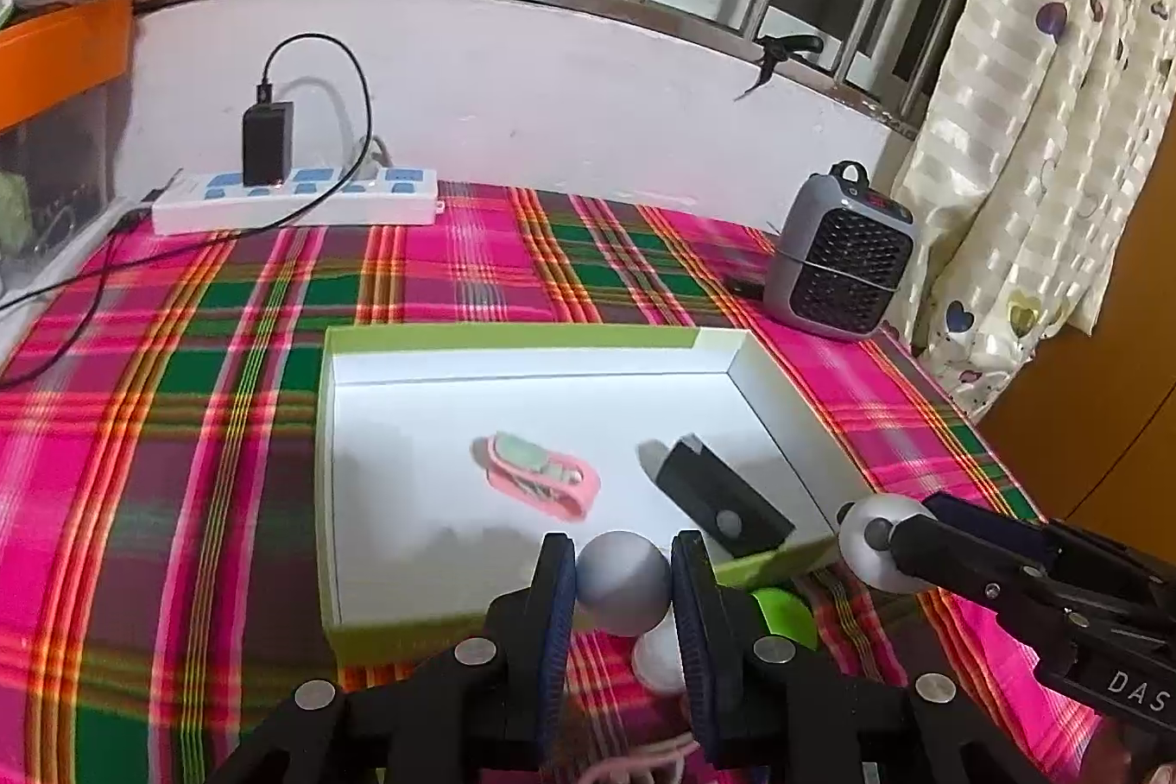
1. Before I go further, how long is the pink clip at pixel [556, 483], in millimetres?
47 millimetres
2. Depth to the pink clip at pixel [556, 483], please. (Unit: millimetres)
213 millimetres
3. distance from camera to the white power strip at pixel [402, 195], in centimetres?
37.1 centimetres
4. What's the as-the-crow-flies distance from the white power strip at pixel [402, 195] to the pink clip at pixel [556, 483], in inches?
11.6 inches
